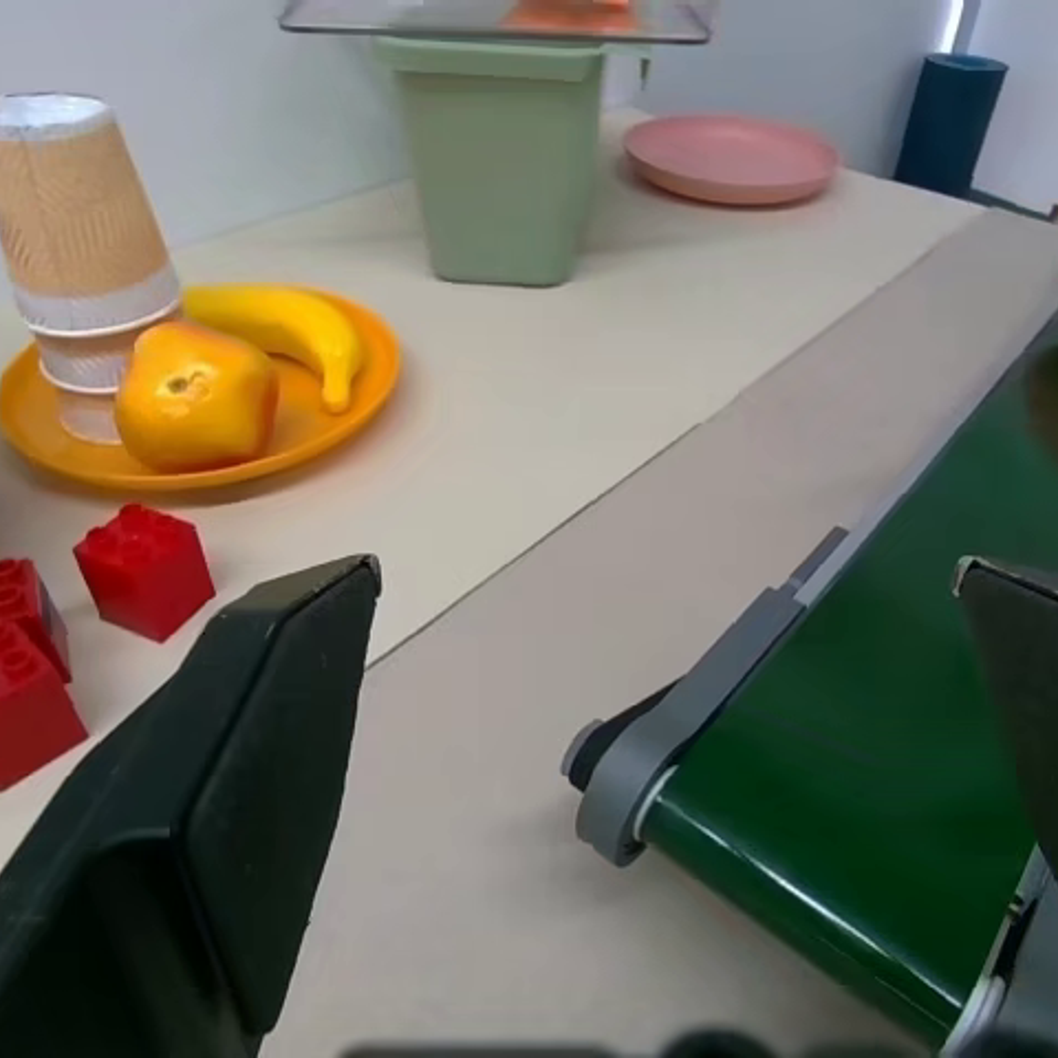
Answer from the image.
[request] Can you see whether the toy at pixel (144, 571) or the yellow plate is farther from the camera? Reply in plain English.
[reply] The yellow plate is deeper.
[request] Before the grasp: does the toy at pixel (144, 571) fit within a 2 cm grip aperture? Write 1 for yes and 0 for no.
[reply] 0
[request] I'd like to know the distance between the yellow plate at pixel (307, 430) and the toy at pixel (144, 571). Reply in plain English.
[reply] approx 14 cm
